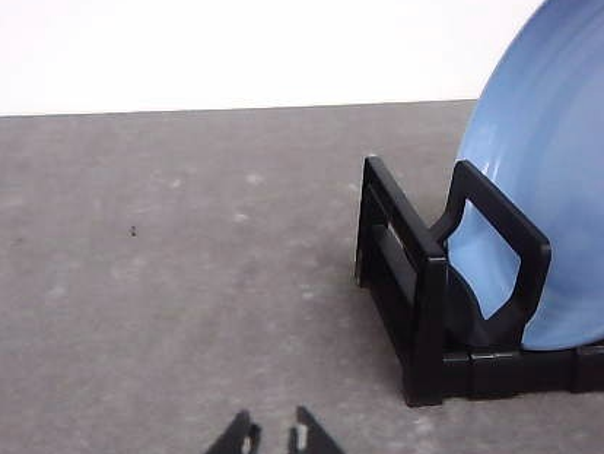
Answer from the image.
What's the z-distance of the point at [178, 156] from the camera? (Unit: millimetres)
599 mm from the camera.
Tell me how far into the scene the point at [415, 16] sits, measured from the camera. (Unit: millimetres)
718 mm or so.
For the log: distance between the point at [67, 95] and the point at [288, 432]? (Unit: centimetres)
They're about 53.0 cm apart.
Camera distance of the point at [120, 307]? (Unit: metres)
That's 0.378 m.
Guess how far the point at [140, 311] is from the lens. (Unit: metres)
It's 0.376 m away.
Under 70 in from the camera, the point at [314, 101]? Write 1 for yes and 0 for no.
1
